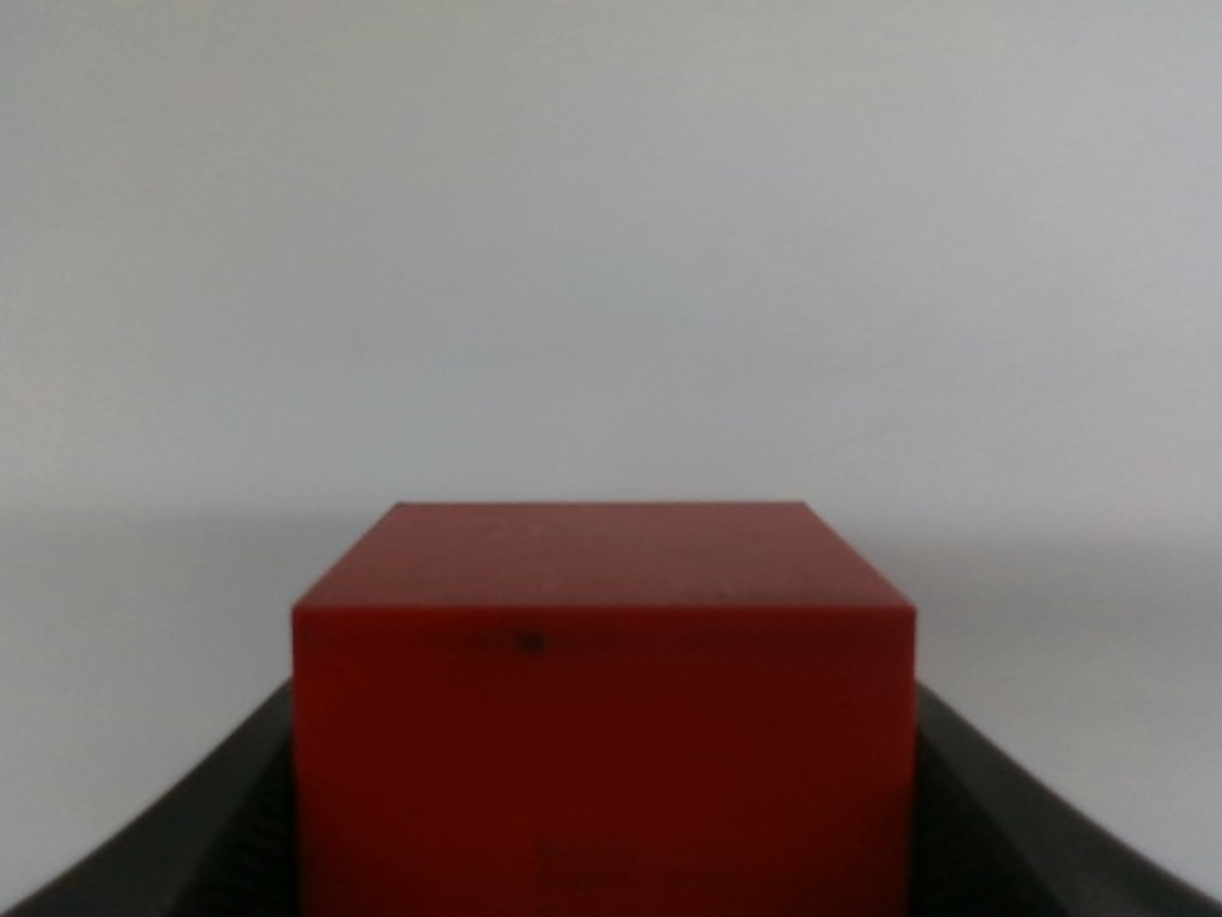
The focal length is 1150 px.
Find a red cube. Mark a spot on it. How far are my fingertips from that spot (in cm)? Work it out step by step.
Where the fingertips would meet: pixel (611, 775), depth ≈ 11.9 cm
Red cube: pixel (604, 676), depth ≈ 9.0 cm
Ahead = object depth − fingertip depth = 9.0 − 11.9 = -2.9 cm
Right of the fingertips ≈ -0.2 cm
Down from the fingertips ≈ -1.5 cm
Straight-line distance = √(ahead² + right² + down²) = √((-2.9)² + (-0.2)² + (-1.5)²) = 3.3 cm
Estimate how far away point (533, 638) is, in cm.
9.0
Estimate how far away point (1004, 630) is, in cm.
17.0
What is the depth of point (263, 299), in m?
0.173
